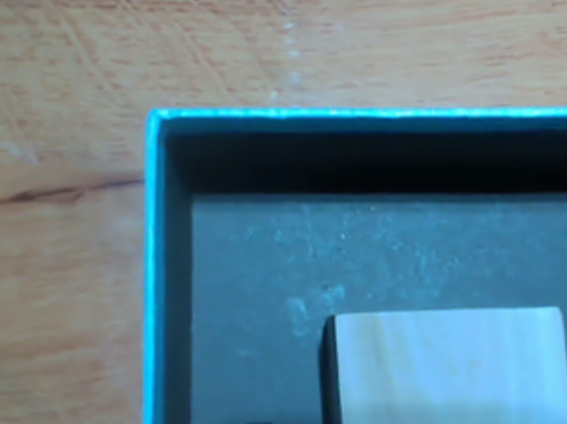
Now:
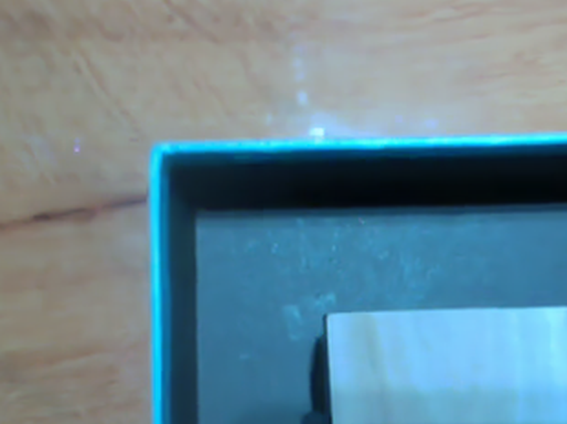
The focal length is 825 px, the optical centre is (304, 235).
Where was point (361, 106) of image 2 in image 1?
[373, 86]
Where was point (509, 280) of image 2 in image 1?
[533, 274]
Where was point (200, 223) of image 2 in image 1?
[197, 207]
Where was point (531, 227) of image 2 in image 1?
[556, 217]
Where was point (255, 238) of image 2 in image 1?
[256, 223]
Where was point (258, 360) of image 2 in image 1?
[258, 358]
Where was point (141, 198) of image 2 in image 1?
[134, 176]
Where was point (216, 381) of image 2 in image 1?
[211, 379]
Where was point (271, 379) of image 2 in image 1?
[271, 378]
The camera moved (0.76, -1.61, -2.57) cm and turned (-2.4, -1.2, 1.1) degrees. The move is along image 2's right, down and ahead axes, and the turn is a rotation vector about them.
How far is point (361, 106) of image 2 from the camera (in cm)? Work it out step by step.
Match in image 1: (373, 86)
Lens distortion: small
Corrected for the turn = (373, 86) rotated by (2.4, 1.2, -1.1) degrees = (388, 48)
Shift in y = 48 - 106 = -58 px
Pixels from centre = 48 - 235 = -187 px
Depth = (focal length × move down - pixels from centre × move ahead) / shift = (825 × (-1.61) - (-187) × (-2.57)) / (-58) = (-1328.25 - 480.59) / (-58) = -1808.84 / (-58) = 31.2 cm
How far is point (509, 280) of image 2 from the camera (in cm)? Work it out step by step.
Match in image 1: (533, 274)
Lens distortion: small
Corrected for the turn = (533, 274) rotated by (2.4, 1.2, -1.1) degrees = (552, 235)
Shift in y = 235 - 280 = -45 px
Pixels from centre = 235 - 235 = 0 px
Depth = (focal length × move down - pixels from centre × move ahead) / shift = (825 × (-1.61) - 0 × (-2.57)) / (-45) = (-1328.25 - 0) / (-45) = -1328.25 / (-45) = 29.5 cm
